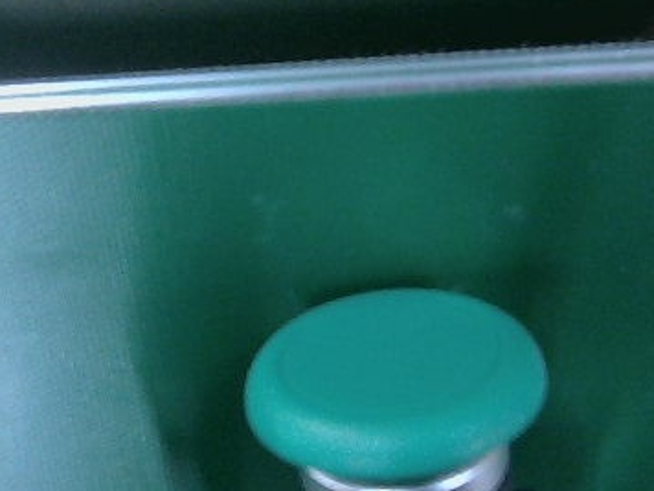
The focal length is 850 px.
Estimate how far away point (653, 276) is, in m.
0.126
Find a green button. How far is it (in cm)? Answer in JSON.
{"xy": [386, 387], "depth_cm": 11.3}
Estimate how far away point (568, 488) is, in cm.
14.0
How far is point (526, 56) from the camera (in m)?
0.118
